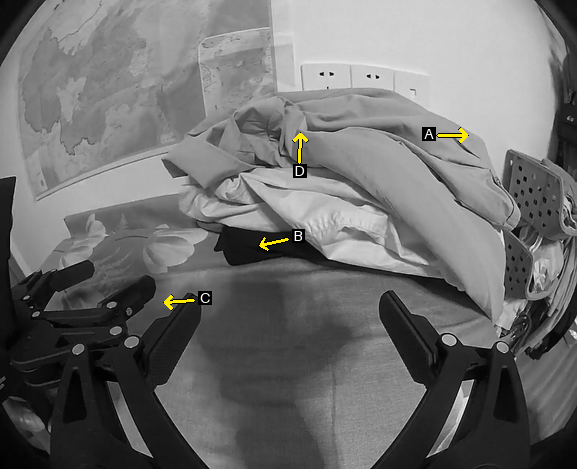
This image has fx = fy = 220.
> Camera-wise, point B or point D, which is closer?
Point D.
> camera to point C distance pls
~25.7 centimetres.
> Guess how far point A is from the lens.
~23.7 centimetres.
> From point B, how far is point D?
~14.9 centimetres.
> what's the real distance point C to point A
~50.8 centimetres.
